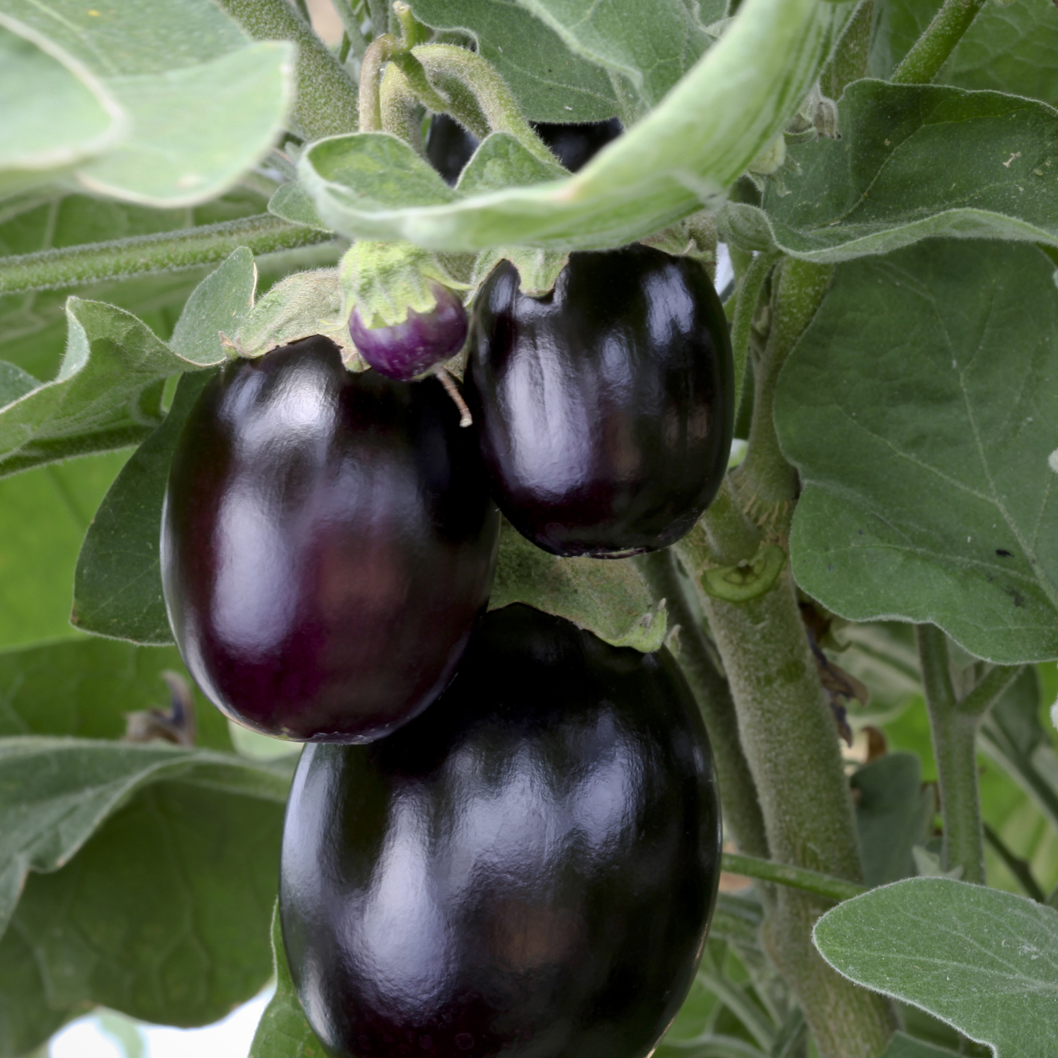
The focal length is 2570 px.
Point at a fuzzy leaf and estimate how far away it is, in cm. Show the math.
Position in the image: (950, 452)
Edge pixels: (901, 253), (1003, 659)
Size in the image = sqrt((1003 - 901)^2 + (659 - 253)^2) = 419 px
True size: about 10.8 cm
Distance from the camera = focal length * true size / size in the image = 2570 * 10.8 / 419 = 66.2 cm
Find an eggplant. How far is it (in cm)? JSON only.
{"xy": [505, 877], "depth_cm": 58.1}
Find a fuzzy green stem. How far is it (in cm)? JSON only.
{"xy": [9, 277], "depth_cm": 66.1}
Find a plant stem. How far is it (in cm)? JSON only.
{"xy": [789, 708], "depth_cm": 71.9}
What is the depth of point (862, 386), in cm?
66.3
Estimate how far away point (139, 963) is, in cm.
95.3
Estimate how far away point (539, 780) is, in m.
0.585
